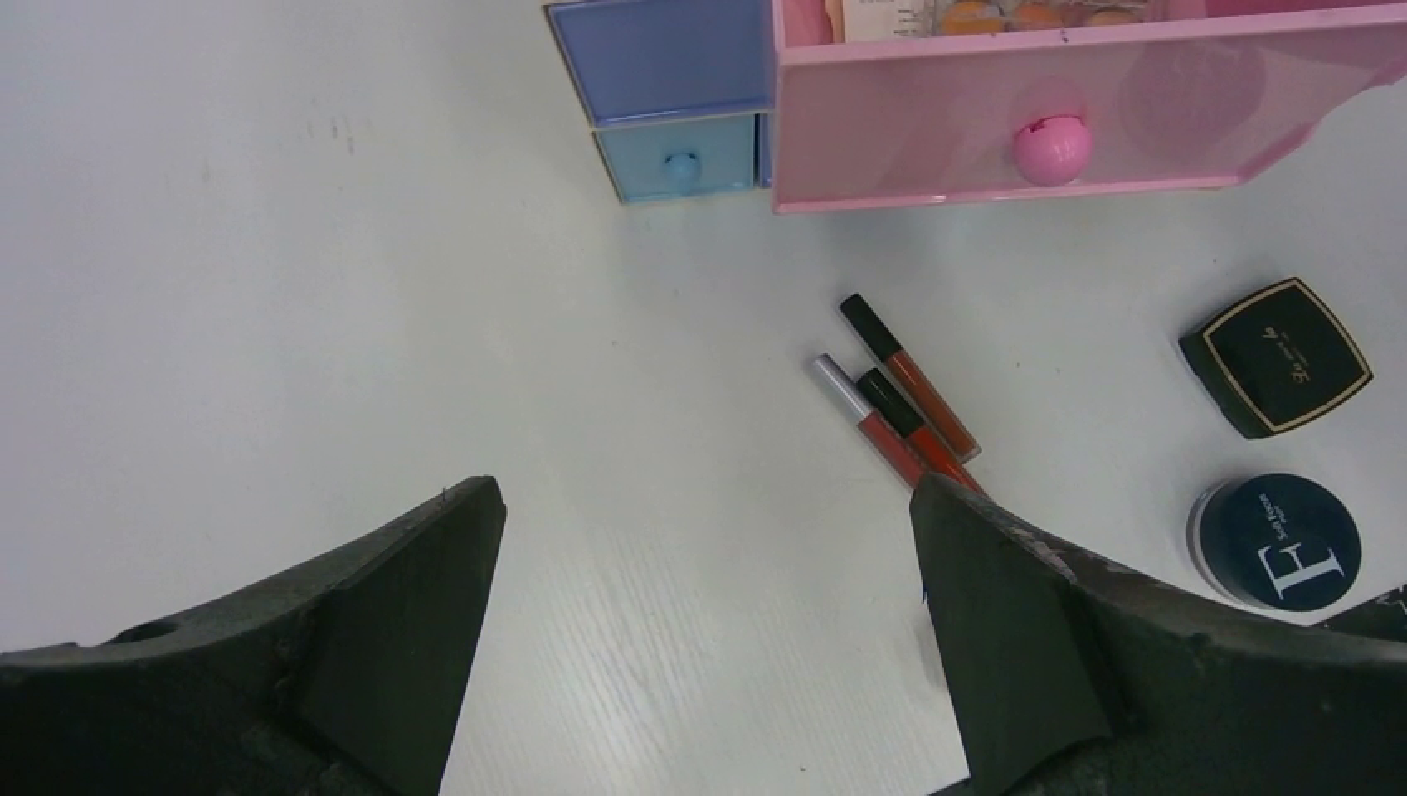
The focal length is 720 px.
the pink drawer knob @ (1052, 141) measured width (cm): 1.8
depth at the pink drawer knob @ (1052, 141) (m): 0.179
